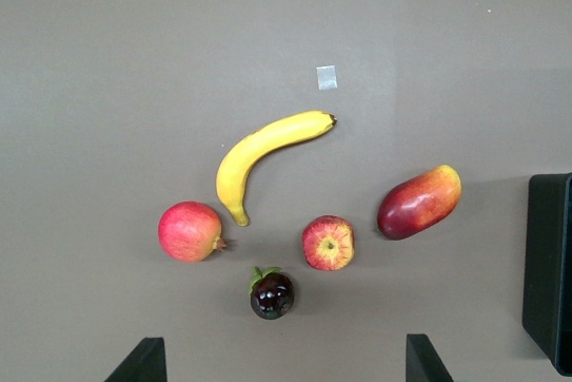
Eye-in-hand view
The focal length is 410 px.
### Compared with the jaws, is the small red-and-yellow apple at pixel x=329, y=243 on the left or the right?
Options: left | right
right

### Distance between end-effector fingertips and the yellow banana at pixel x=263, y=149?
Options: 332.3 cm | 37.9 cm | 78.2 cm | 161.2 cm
37.9 cm

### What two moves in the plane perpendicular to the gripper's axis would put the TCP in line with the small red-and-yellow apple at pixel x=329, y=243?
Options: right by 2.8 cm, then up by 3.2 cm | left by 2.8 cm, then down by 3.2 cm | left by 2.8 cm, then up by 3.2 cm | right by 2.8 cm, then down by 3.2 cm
right by 2.8 cm, then down by 3.2 cm

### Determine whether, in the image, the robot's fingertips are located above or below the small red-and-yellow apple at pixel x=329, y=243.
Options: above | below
below

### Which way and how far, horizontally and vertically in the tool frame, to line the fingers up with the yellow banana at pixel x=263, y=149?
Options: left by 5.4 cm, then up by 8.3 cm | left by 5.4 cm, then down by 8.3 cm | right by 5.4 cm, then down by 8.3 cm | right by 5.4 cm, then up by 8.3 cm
left by 5.4 cm, then up by 8.3 cm

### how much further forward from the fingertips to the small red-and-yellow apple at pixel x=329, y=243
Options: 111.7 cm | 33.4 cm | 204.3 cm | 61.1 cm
33.4 cm

